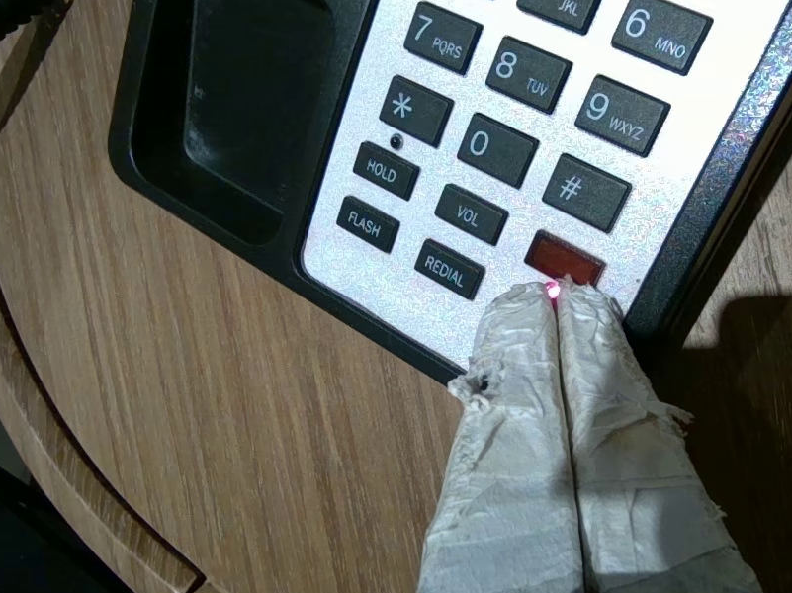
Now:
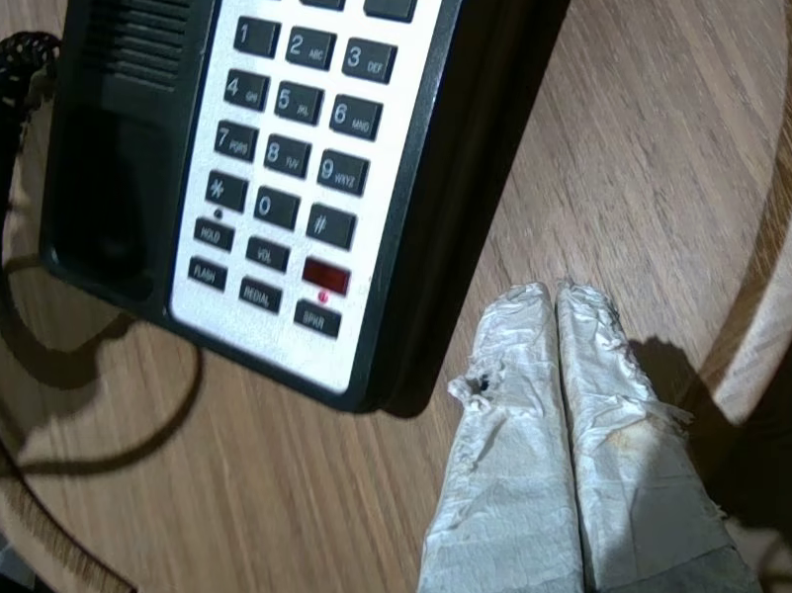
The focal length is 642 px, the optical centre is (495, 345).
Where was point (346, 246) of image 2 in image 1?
[607, 227]
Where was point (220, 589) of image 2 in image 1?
out of view
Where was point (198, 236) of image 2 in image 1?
[359, 170]
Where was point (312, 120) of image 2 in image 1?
[582, 26]
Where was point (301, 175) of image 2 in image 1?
[548, 108]
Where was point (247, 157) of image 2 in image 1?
[460, 66]
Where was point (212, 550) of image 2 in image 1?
[307, 551]
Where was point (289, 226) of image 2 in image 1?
[514, 181]
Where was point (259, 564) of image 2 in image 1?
[370, 580]
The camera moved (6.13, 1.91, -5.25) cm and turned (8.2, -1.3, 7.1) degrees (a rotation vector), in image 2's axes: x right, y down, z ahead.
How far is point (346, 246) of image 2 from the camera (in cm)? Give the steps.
Same point in image 1: (607, 227)
Lens distortion: small
Without the rotation = (607, 227) rotated by (-8.2, 1.3, -7.1) degrees = (610, 306)
Parallax in x = 610 − 346 = 264 px
Pixels from centre = 610 − 495 = 115 px
Depth = (focal length × move right − pixels from centre × move ahead) / parallax = (642 × 6.13 − 115 × (-5.25)) / 264 = (3935.46 − (-603.75)) / 264 = 4539.21 / 264 = 17.2 cm
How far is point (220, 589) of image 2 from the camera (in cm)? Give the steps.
Same point in image 1: out of view, so can't triangulate
Depth ≈ 23.0 cm
